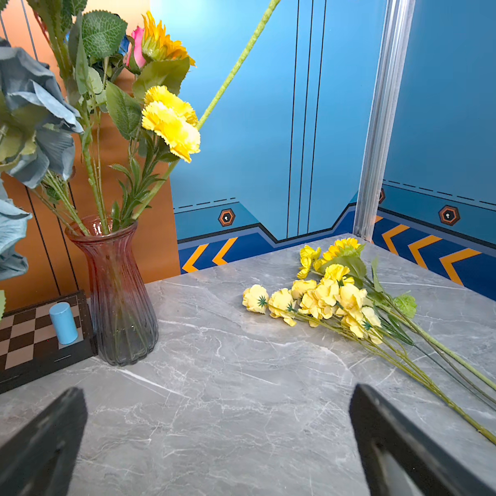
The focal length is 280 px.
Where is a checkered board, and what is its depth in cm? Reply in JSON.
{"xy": [3, 347], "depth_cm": 44.7}
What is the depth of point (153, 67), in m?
0.306
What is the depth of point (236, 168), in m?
0.674
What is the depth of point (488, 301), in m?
0.541
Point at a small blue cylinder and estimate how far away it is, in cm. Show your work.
Location: (63, 321)
Edges: (57, 303), (70, 344)
Span in the image = sqrt((70 - 57)^2 + (344 - 303)^2) = 43 px
Real span ≈ 6.7 cm
Distance from the camera = focal length * real span / span in the image = 280 * 6.7 / 43 = 43.6 cm
